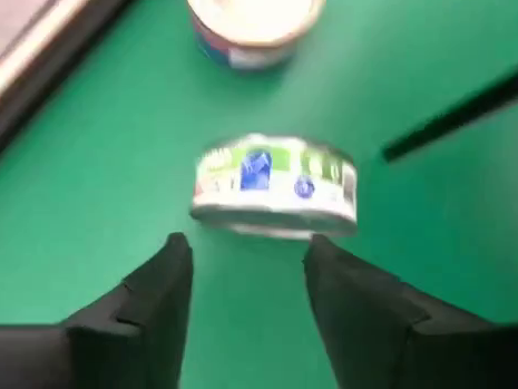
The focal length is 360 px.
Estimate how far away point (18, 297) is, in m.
0.221
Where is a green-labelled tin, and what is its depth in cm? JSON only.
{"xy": [275, 182], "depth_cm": 14.7}
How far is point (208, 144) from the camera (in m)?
0.245
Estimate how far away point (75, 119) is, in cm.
24.6
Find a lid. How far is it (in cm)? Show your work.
Pixel: (256, 16)
Edge pixels: (197, 16), (316, 16)
Apparent size = 316 - 197 = 119 px
Actual size: about 7.3 cm
Distance from the camera = focal length * actual size / apparent size = 360 * 7.3 / 119 = 22.1 cm
